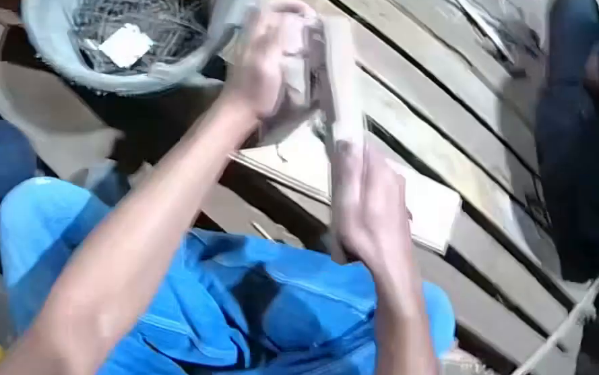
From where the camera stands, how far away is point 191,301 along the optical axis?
515 millimetres

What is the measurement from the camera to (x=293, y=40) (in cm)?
38.8

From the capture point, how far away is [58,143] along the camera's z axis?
1.860 ft

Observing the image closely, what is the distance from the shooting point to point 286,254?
0.58 metres

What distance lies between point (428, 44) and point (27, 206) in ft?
2.44

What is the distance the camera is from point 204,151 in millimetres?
347

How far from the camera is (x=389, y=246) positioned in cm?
34.5

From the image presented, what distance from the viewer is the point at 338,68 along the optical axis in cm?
37.3

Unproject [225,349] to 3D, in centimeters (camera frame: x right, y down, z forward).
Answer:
(-8.8, 21.9, 52.1)

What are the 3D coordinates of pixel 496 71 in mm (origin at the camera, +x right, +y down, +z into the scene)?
(443, -227, 815)

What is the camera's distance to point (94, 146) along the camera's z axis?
58.9cm

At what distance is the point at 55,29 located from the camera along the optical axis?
0.45 meters

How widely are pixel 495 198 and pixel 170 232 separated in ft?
2.15

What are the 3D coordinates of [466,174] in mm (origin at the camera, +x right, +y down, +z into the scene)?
(320, -14, 746)

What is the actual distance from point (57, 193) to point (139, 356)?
226mm
